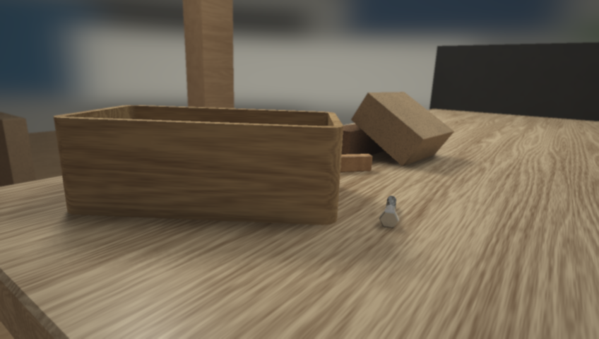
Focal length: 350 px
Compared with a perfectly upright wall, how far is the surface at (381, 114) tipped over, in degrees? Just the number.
0
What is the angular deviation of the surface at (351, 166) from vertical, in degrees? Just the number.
0
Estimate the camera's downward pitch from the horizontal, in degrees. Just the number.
15
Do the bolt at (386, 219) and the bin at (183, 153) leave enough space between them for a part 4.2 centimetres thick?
No
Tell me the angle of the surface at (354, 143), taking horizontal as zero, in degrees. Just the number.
90
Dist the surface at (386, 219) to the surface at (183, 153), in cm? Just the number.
11.6
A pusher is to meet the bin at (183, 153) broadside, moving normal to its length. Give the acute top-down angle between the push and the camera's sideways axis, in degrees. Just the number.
89
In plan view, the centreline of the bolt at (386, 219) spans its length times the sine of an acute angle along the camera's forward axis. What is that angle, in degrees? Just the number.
73
